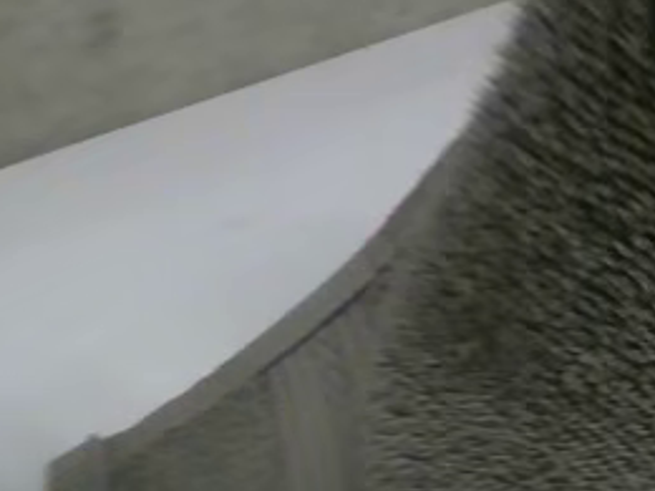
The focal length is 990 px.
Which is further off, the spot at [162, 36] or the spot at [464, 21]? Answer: The spot at [464, 21].
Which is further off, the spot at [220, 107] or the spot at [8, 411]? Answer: The spot at [220, 107].
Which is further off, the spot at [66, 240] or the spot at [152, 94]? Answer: The spot at [152, 94].
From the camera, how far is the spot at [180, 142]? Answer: 62 cm.
